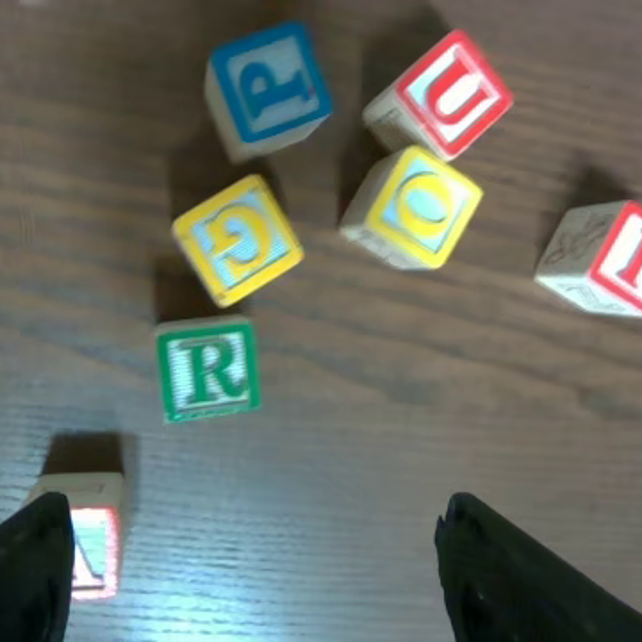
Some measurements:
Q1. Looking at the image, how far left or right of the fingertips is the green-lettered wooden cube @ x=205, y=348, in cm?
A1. Left: 1.3 centimeters

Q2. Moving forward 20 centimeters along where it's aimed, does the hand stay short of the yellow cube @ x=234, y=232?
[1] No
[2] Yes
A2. [1] No

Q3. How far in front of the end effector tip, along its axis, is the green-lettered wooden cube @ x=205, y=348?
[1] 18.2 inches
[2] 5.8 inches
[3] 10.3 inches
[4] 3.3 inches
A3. [4] 3.3 inches

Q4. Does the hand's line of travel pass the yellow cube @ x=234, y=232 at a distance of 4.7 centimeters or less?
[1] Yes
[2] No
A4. [1] Yes

